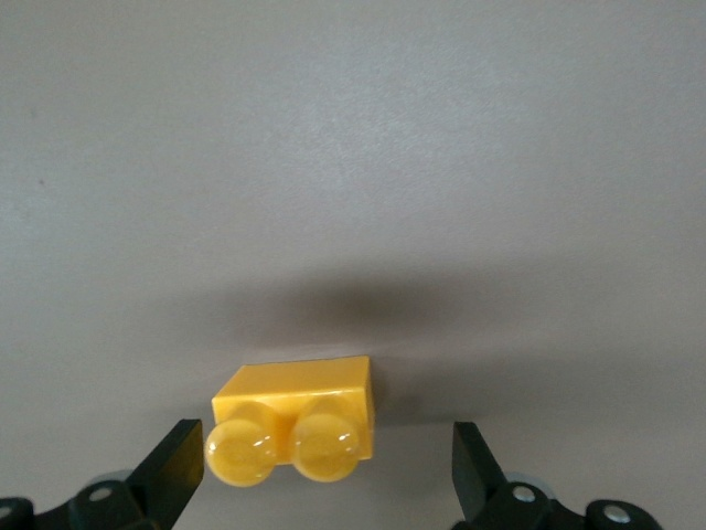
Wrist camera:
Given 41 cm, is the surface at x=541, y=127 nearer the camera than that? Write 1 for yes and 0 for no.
1

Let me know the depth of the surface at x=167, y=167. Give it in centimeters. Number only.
19.3

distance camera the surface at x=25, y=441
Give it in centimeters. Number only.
21.5

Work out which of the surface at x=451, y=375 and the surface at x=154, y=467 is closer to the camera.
surface at x=154, y=467

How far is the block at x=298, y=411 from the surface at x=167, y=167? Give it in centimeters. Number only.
12.2

